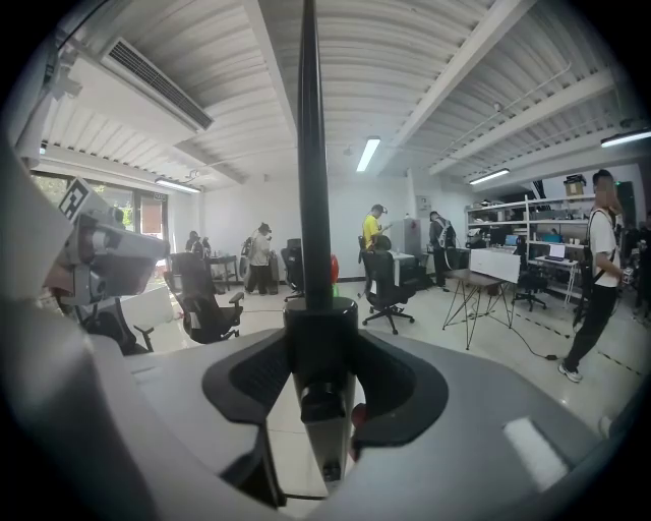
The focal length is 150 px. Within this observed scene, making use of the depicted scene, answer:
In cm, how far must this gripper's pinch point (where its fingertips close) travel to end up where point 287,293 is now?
325.7

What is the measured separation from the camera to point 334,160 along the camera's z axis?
9.454 feet

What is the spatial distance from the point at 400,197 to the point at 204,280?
4.06 metres

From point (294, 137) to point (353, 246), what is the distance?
97.20 inches

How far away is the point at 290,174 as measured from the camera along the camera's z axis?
3327mm

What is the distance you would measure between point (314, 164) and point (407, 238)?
3462mm

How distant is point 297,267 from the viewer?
2289 millimetres

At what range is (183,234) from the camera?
3128 millimetres

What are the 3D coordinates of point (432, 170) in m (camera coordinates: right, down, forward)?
(2.615, -2.099, 3.088)

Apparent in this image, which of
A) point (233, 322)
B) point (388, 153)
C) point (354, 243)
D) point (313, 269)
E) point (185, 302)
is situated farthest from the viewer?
point (354, 243)

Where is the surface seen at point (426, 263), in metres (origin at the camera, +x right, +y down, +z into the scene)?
(2.359, 0.179, 3.275)

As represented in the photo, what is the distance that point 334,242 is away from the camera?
3.50m

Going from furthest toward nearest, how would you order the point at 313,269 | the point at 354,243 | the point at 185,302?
1. the point at 354,243
2. the point at 185,302
3. the point at 313,269

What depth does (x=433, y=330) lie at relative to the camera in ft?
5.03

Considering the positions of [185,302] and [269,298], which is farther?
[269,298]

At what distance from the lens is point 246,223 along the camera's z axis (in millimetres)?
3374

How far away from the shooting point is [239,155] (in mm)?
2291

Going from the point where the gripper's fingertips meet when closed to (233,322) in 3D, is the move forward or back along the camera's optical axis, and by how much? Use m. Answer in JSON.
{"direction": "forward", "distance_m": 1.167}

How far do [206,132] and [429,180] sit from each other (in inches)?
185.10

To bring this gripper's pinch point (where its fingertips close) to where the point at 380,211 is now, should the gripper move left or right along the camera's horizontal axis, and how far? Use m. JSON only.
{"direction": "right", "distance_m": 0.944}

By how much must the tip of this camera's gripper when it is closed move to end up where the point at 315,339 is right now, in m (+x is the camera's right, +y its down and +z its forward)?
(0.001, -0.005, -0.025)

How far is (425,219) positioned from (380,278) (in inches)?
108.53

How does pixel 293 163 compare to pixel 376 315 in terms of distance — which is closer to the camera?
pixel 376 315

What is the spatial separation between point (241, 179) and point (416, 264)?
4321mm

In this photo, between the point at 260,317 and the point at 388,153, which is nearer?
the point at 260,317

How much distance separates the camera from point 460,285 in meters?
2.66

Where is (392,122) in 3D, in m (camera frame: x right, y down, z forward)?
(0.962, -1.956, 1.755)
